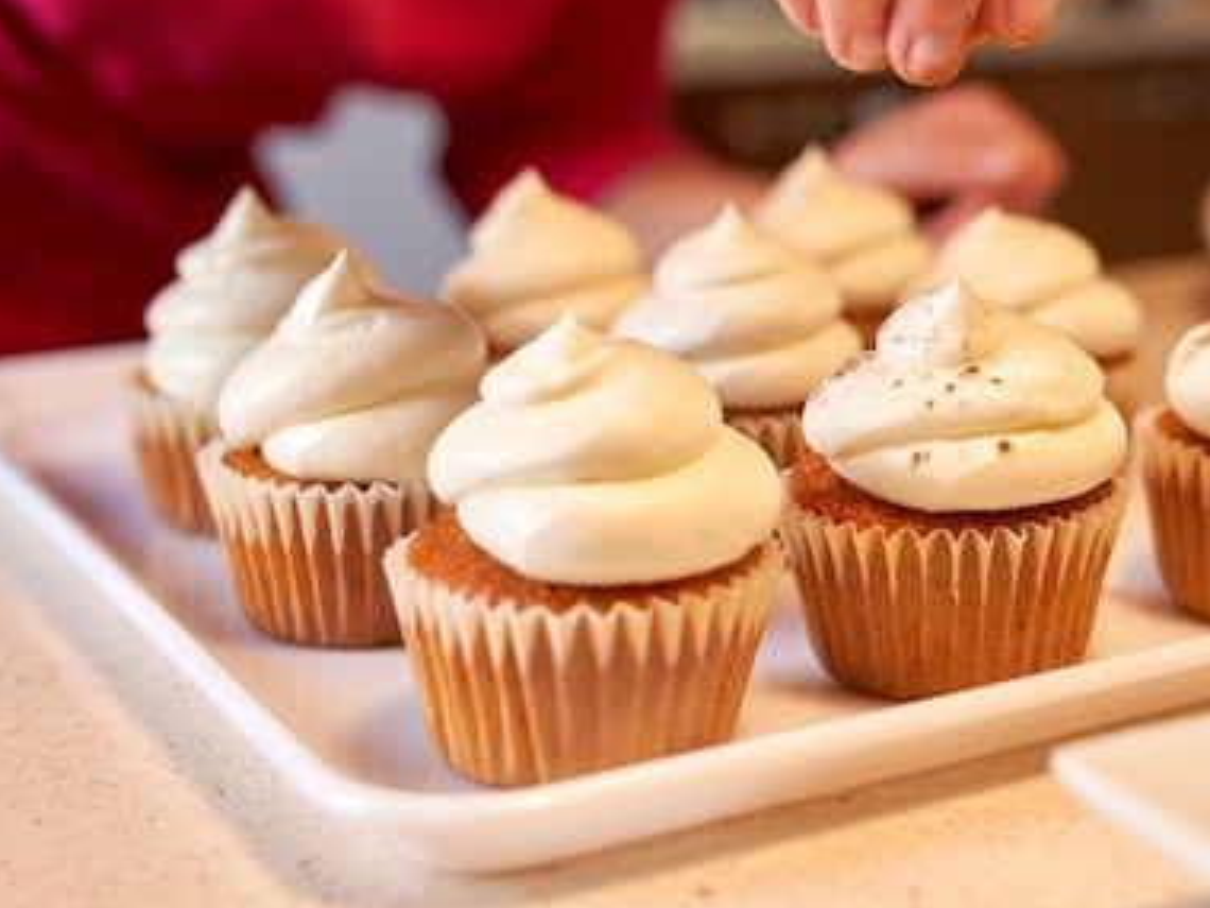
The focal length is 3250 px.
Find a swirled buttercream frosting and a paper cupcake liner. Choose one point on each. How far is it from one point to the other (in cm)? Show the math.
Swirled buttercream frosting: at (603, 466), depth ≈ 57.7 cm
Paper cupcake liner: at (581, 670), depth ≈ 57.7 cm
Gap in the image plane ≈ 3.6 cm
Depth gap = 57.7 - 57.7 = 0.0 cm
Total distance = sqrt(gap in the image plane^2 + depth gap^2) = sqrt(3.6^2 + 0.0^2) = 3.6 cm
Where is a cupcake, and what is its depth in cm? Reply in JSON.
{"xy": [587, 565], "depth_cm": 57.6}
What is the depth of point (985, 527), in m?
0.63
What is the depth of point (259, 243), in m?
0.75
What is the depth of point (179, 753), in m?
0.60
